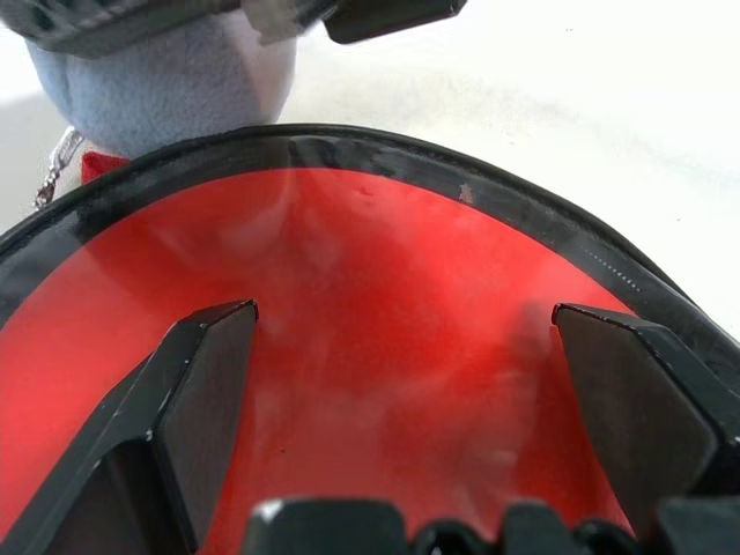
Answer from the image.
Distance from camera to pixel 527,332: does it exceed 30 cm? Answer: No
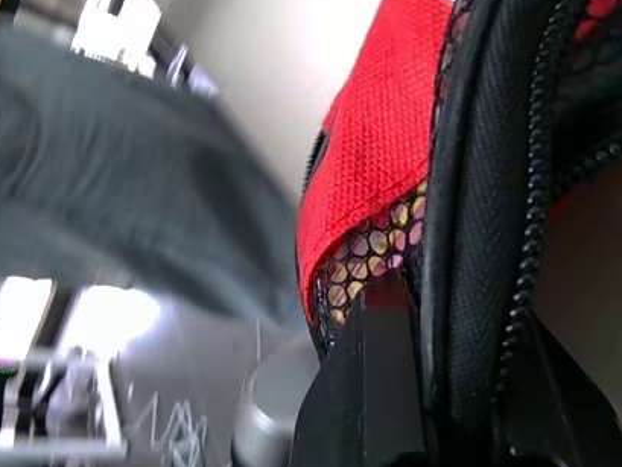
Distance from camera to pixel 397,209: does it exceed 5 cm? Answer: Yes
